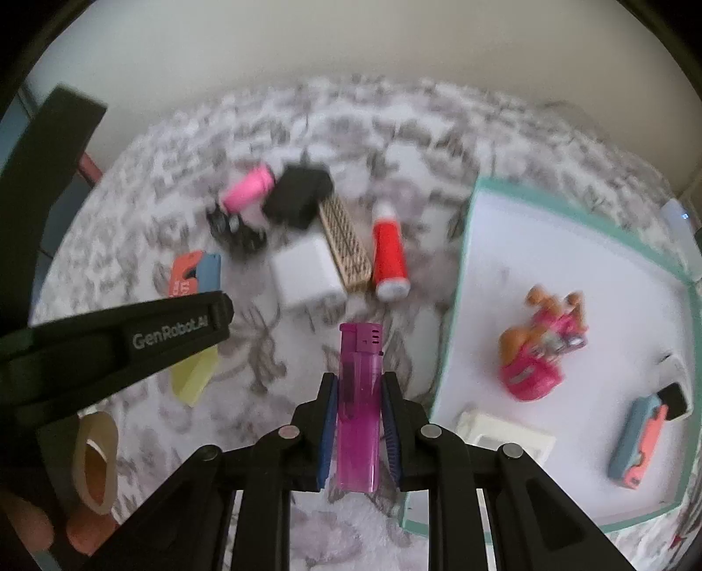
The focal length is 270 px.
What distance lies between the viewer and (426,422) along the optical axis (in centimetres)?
8.5

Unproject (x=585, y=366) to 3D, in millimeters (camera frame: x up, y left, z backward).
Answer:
(-39, -161, -136)

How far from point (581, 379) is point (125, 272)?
45.6 centimetres

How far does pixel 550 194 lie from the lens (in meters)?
0.19

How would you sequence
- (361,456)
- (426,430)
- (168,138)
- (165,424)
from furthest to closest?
(168,138)
(165,424)
(361,456)
(426,430)

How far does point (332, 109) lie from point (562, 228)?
299 mm

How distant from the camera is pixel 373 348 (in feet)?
0.39

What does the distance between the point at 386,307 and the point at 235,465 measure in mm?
134

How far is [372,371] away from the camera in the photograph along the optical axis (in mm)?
119

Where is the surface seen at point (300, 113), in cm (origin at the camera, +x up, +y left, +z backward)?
(26.3, 7.4, -28.8)

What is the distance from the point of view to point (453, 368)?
0.15m

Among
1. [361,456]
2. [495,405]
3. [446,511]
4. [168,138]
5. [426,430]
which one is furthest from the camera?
[168,138]

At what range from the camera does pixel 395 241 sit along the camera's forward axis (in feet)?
0.55

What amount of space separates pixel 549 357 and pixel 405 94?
1.166 feet

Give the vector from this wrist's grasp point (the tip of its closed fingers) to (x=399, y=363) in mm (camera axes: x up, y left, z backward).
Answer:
(4, -26, -33)

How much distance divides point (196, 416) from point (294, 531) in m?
0.11

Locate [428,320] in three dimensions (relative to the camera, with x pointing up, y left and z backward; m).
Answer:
(-0.007, -0.047, -0.170)

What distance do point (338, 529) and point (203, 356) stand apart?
133mm

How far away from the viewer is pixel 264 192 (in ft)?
0.63

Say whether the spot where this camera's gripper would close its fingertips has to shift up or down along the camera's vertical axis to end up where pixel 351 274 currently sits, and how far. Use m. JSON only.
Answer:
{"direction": "up", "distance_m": 0.059}

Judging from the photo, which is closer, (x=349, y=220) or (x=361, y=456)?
(x=361, y=456)

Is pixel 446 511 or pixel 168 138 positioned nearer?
pixel 446 511

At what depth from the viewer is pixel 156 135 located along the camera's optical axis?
15.98 inches

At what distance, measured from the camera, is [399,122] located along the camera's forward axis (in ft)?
0.81

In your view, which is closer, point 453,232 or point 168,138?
point 453,232

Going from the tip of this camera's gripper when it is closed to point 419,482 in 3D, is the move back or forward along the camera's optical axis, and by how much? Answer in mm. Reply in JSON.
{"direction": "back", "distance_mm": 64}

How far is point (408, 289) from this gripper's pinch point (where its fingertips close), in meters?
0.07
